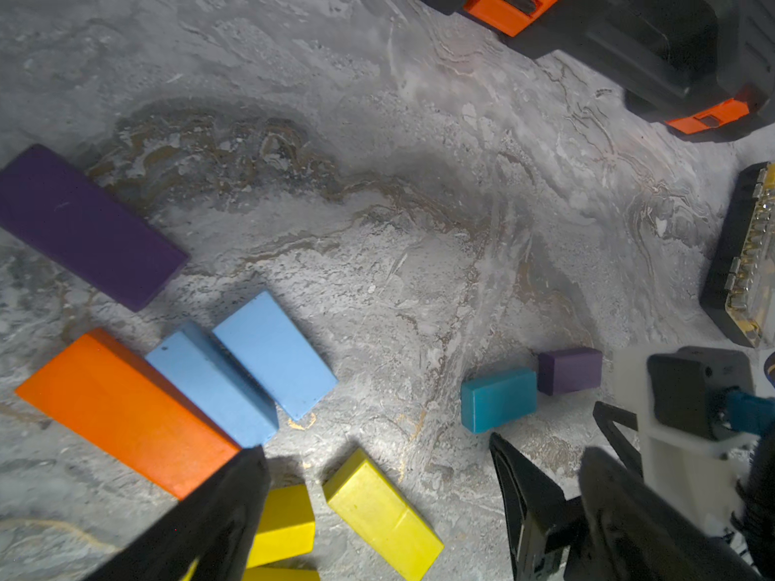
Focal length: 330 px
sideways offset of the long purple block @ [75, 226] from fingertips (centimetres) = left by 13.2
Wrist camera up/down from the gripper's centerline toward the long purple block @ [75, 226] = up
the long purple block @ [75, 226] depth along approach from the jaw tips (centimetres) = 5.9
